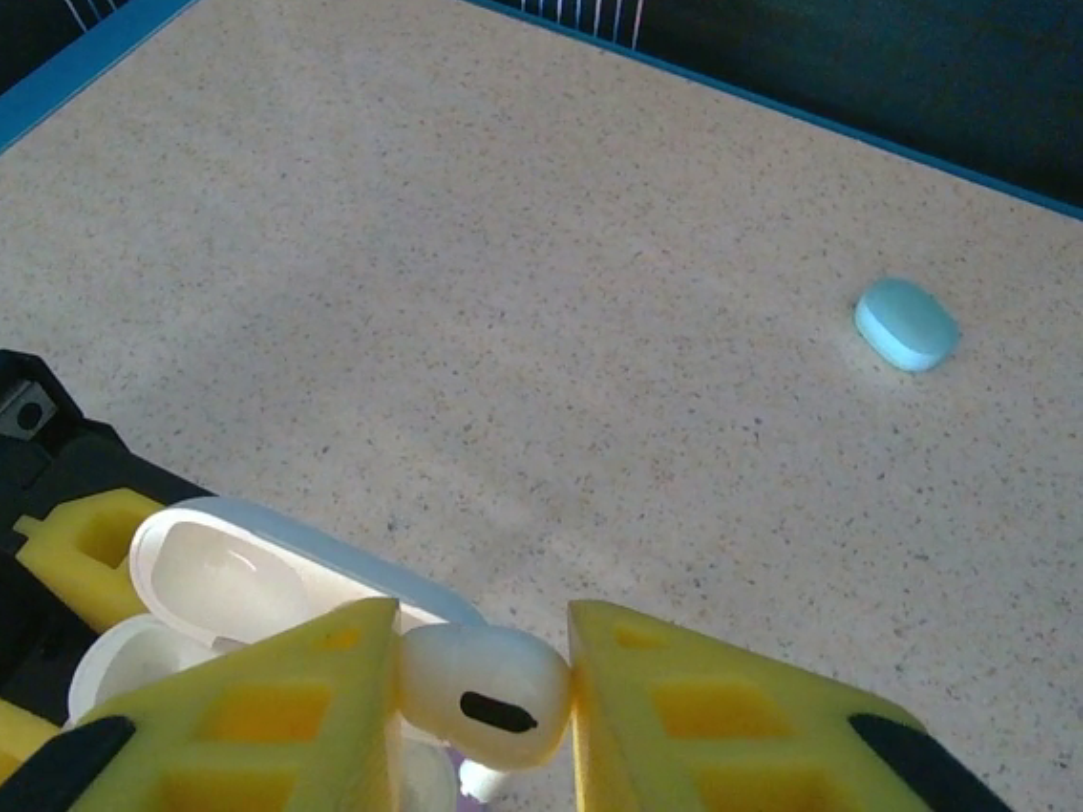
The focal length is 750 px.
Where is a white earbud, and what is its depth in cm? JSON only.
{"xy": [476, 688], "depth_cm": 8.5}
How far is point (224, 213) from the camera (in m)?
0.55
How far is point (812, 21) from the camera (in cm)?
53.5
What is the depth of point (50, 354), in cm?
49.7
